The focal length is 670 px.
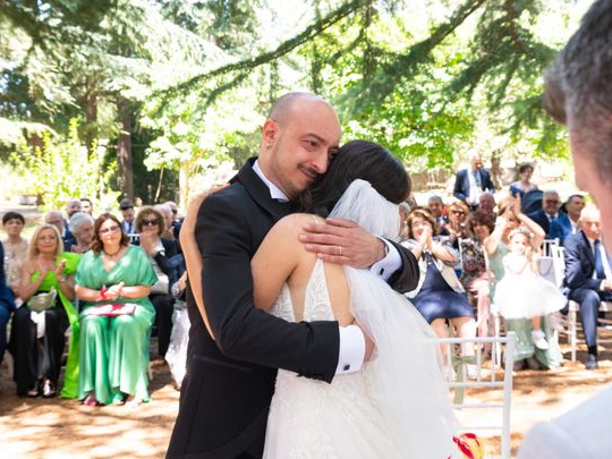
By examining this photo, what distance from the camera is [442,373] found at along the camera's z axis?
6.98 feet

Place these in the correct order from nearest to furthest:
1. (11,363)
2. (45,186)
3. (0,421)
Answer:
(0,421), (11,363), (45,186)

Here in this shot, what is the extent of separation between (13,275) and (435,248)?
4242 millimetres

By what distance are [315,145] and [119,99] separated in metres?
20.9

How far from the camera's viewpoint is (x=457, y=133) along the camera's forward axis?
1652cm

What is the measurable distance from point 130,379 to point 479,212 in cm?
409

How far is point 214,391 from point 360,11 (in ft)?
13.8

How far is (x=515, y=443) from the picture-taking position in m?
4.92

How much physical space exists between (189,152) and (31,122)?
27.7 feet

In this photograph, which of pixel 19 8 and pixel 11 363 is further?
pixel 11 363

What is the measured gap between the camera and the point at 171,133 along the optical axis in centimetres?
2421

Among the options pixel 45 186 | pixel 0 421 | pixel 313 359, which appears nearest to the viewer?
pixel 313 359

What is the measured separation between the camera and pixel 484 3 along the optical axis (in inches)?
201

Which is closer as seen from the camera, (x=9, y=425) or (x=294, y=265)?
(x=294, y=265)

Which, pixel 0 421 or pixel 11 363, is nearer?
pixel 0 421

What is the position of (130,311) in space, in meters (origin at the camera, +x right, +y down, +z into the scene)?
(-1.64, 0.77, 6.34)

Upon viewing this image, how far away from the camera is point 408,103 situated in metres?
5.41

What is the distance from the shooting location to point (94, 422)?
568cm

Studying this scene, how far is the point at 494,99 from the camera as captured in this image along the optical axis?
5.19m

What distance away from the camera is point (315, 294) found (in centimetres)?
184

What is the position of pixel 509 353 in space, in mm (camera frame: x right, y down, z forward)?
(873, 530, 2871)

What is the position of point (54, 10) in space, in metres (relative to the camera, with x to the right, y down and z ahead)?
(-1.83, -1.60, 4.99)

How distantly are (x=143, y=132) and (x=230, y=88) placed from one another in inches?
866
